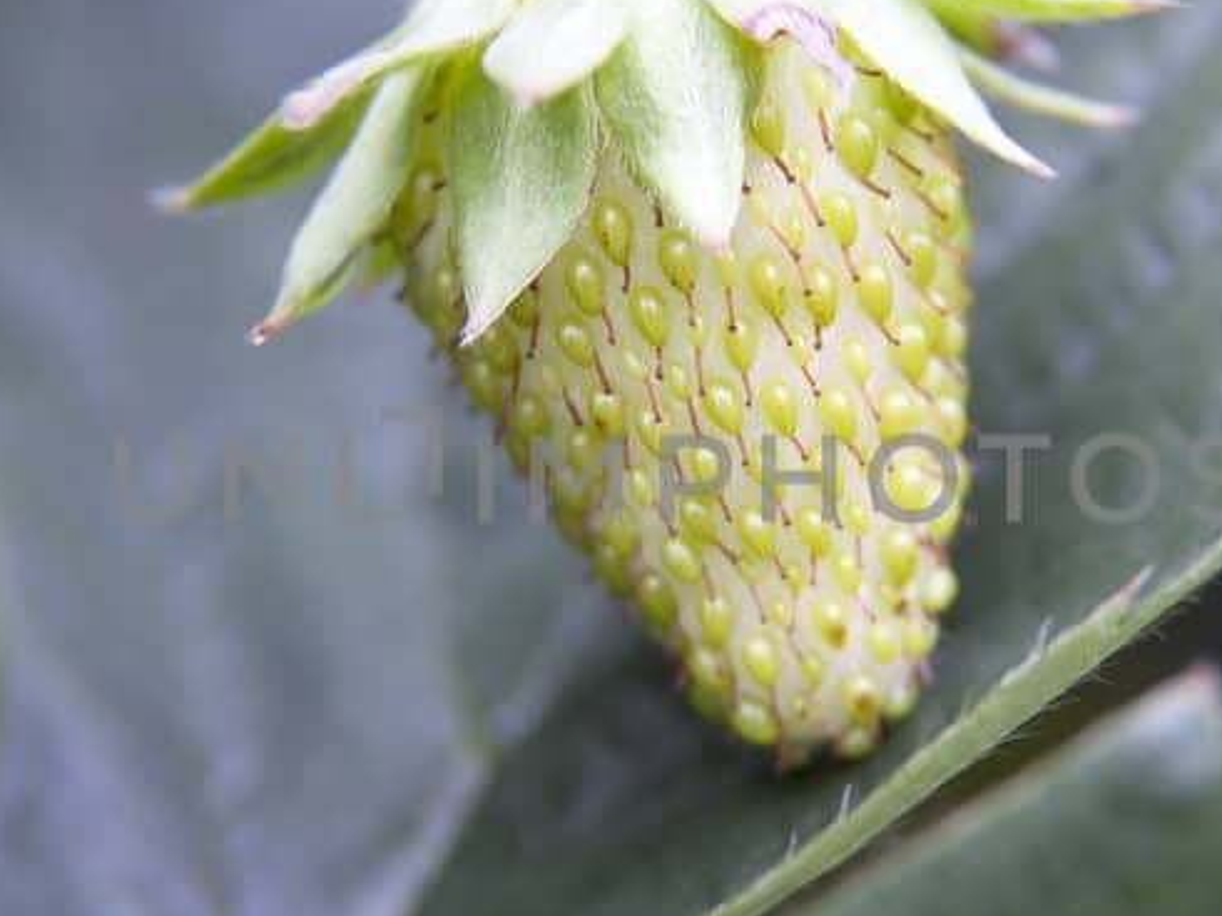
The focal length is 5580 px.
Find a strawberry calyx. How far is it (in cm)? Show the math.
Location: (630, 73)
Edge pixels: (177, 192), (1166, 1)
Size in the image = √((1166 - 177)² + (192 - 1)²) = 1007 px
Real size ≈ 2.4 cm
Distance = focal length · real size / size in the image = 5580 · 2.4 / 1007 = 13.3 cm
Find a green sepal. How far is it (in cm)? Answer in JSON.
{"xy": [847, 6], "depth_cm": 13.1}
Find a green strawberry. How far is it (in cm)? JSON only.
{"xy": [695, 257], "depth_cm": 13.0}
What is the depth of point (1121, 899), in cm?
12.0
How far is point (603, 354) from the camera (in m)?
0.132
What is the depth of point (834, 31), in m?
0.131
